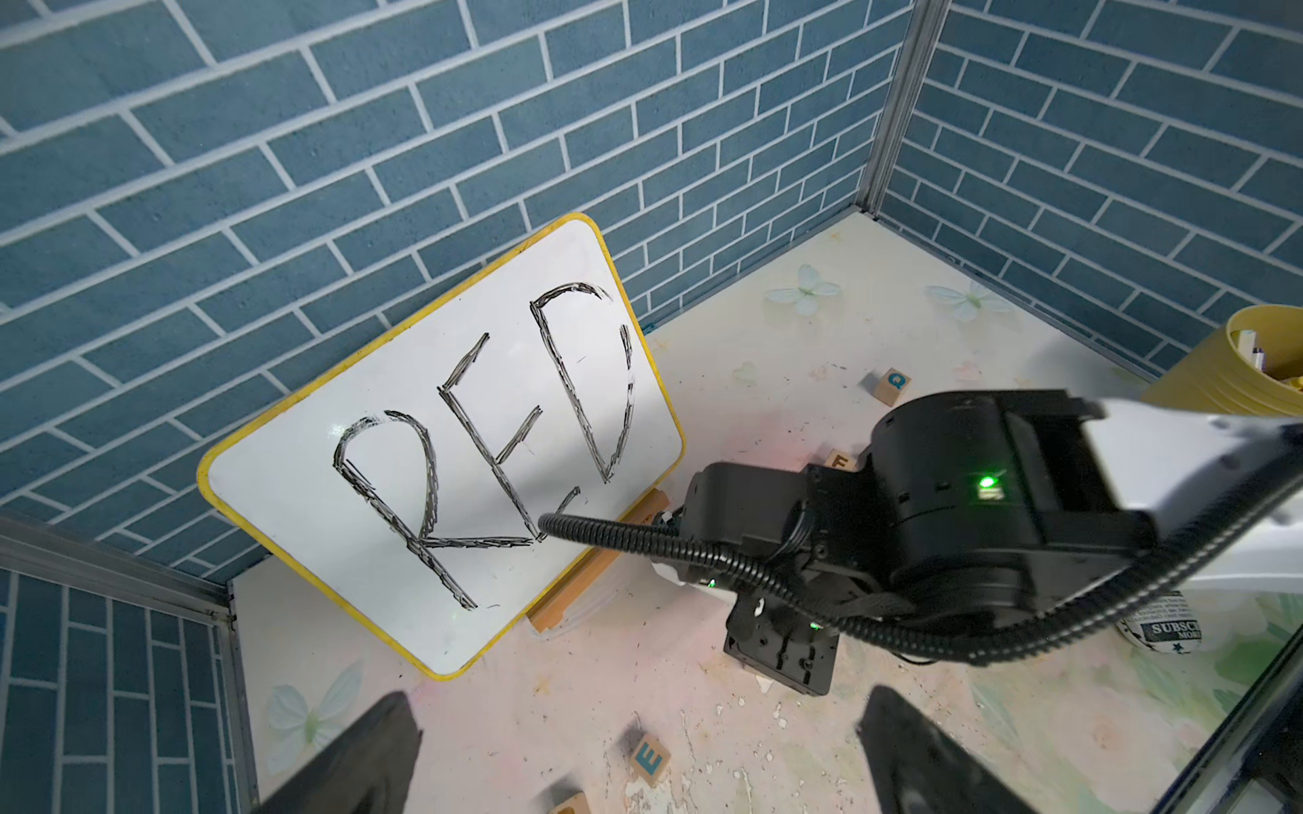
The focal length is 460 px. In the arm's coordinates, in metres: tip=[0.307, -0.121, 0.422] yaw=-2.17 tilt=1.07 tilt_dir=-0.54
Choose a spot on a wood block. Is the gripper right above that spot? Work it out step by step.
Wood block: at (649, 758)
Spot straight below the gripper: (678, 750)
Gap right in the picture ≈ -0.029 m
Gap up in the picture ≈ -0.006 m
Picture right, in the arm's axes = (cos(yaw), sin(yaw)) = (cos(-2.17), sin(-2.17)) = (-0.564, -0.826)
Picture up, in the arm's axes = (-sin(yaw), cos(yaw)) = (0.826, -0.564)
Move = gap right × picture right + gap up × picture up = -0.029 × (-0.564, -0.826) + (-0.006) × (0.826, -0.564) = (0.011, 0.027) m
Target = tip + move = (0.307, -0.121) + (0.011, 0.027) = (0.318, -0.094) m
Length of the move = √(0.011² + 0.027²) = 0.029 m
Lined up (within 0.02 m)? 0.029 ≥ 0.02, so no
